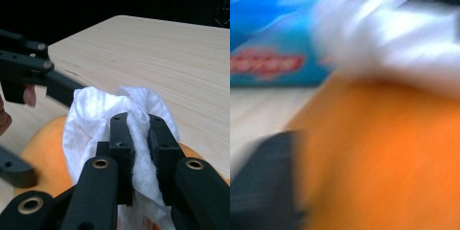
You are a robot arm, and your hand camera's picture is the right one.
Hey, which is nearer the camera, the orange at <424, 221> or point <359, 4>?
Of the orange at <424, 221> and point <359, 4>, the one in front from the camera's view is the orange at <424, 221>.
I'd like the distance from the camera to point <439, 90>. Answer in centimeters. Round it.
Looking through the camera, point <439, 90> is about 11cm away.
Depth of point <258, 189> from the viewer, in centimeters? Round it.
Point <258, 189> sits 7cm from the camera.
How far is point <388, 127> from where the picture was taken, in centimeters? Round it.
The range from the camera to point <388, 127> is 11cm.
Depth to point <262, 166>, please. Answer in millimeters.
The camera sees point <262, 166> at a depth of 78mm.
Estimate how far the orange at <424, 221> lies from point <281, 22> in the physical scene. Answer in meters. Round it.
A string stretched from point <281, 22> to the orange at <424, 221> would measure 0.22m.
